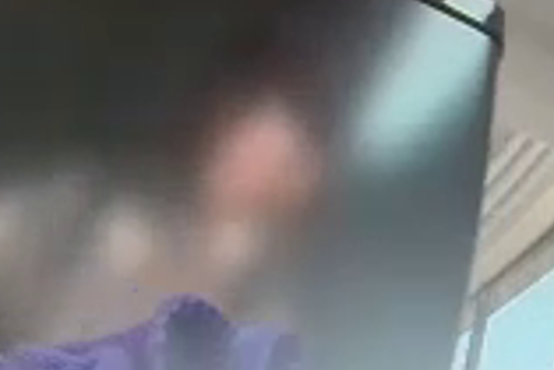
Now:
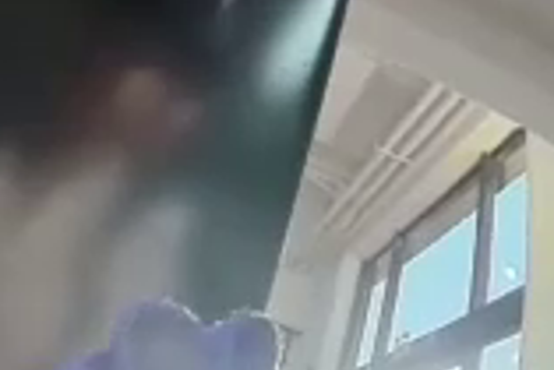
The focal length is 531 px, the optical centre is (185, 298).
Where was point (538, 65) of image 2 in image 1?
out of view
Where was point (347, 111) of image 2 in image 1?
hidden
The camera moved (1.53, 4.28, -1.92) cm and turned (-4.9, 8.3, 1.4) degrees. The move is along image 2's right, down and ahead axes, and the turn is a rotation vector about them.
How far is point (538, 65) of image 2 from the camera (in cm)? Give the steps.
In image 1: out of view, so can't triangulate
Estimated depth ≈ 182.4 cm
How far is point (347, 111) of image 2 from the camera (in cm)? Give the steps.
In image 1: hidden, so can't triangulate
Estimated depth ≈ 531.3 cm
